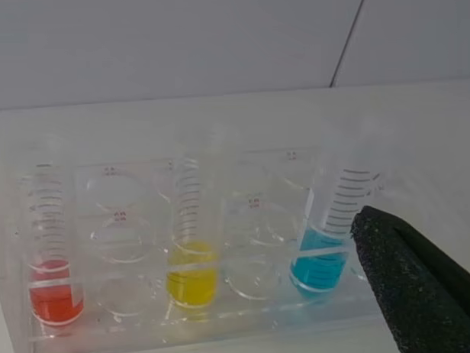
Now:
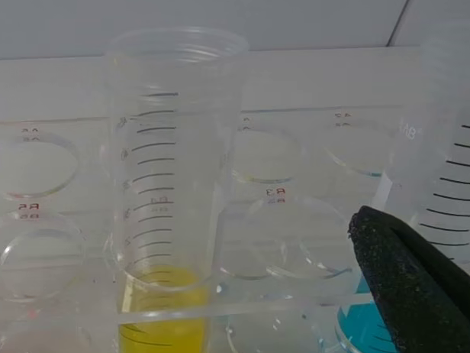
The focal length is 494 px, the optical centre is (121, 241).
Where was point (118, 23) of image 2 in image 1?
[134, 80]
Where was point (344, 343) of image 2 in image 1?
[295, 283]
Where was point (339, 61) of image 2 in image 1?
[292, 100]
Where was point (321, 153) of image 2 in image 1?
[280, 167]
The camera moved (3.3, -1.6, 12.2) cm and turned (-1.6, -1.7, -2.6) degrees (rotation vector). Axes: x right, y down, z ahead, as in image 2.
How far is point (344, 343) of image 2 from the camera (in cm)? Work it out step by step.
Same point in image 1: (295, 283)
Lens distortion: small
Corrected for the turn = (295, 283) rotated by (1.6, 1.7, 2.6) degrees = (309, 278)
Parallax in y = 278 - 343 = -65 px
Pixels from centre = 278 - 241 = 37 px
Depth = (focal length · move down - pixels from centre · move ahead) / parallax = (494 · (-1.6) - 37 · 12.2) / (-65) = (-790.4 - 451.4) / (-65) = -1241.8 / (-65) = 19.1 cm
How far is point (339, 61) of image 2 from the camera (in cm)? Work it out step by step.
Same point in image 1: (292, 100)
Lens distortion: small
Corrected for the turn = (292, 100) rotated by (1.6, 1.7, 2.6) degrees = (317, 92)
Parallax in y = 92 - 61 = 31 px
Pixels from centre = 92 - 241 = -149 px
Depth = (focal length · move down - pixels from centre · move ahead) / parallax = (494 · (-1.6) - (-149) · 12.2) / 31 = (-790.4 - (-1817.8)) / 31 = 1027.4 / 31 = 33.1 cm
